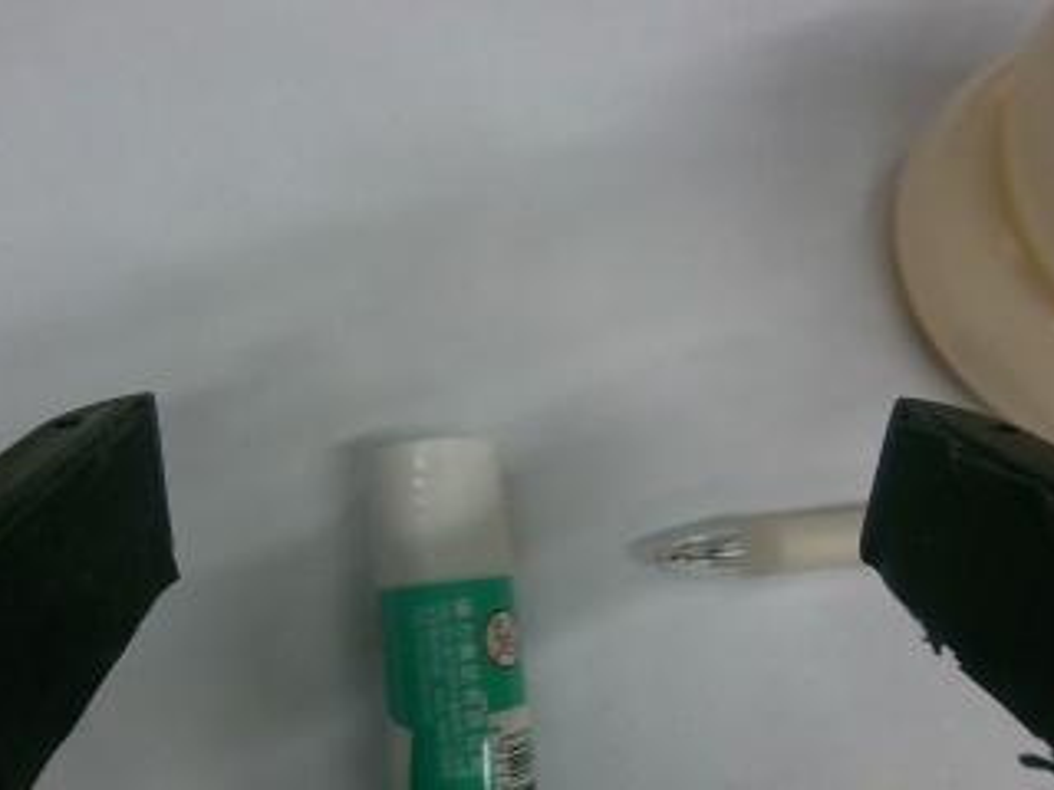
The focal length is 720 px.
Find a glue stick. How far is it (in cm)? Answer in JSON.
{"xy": [456, 620], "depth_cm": 11.9}
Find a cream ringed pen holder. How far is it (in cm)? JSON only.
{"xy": [1019, 281], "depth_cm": 13.8}
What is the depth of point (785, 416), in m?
0.16
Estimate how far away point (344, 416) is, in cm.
15.2
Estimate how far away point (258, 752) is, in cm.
13.4
